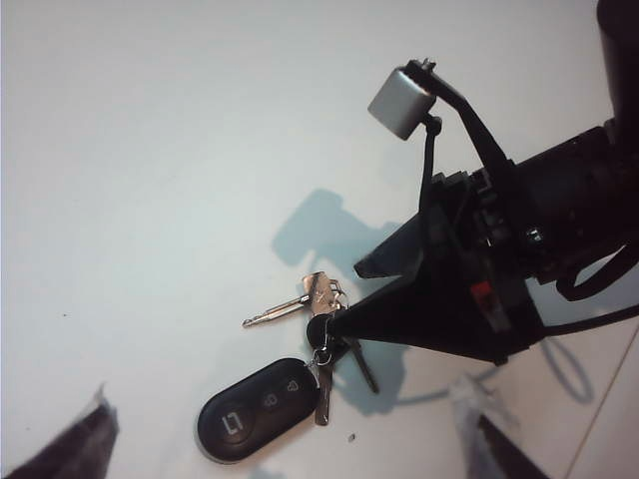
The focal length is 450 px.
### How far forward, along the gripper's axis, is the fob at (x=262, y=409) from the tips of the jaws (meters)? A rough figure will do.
Around 0.10 m

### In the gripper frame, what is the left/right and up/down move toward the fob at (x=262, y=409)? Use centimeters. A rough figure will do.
Left 3 cm, down 11 cm

